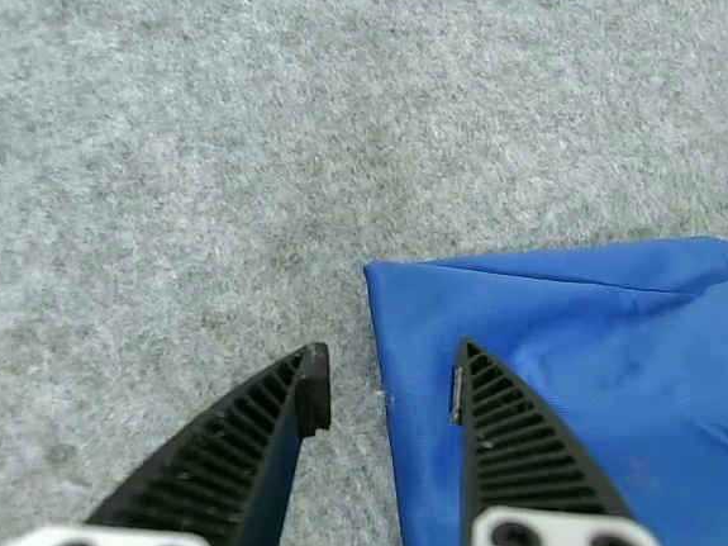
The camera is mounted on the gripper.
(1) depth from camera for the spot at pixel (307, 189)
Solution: About 23.1 centimeters.
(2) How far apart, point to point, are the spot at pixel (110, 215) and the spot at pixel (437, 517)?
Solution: About 15.2 centimeters.
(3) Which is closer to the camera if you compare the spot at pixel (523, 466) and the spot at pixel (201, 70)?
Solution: The spot at pixel (523, 466).
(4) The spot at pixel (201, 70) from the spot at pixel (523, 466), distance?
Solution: About 20.5 centimeters.
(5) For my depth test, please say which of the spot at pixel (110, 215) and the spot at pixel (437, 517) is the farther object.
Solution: The spot at pixel (110, 215).
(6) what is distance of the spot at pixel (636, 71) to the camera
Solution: About 29.8 centimeters.
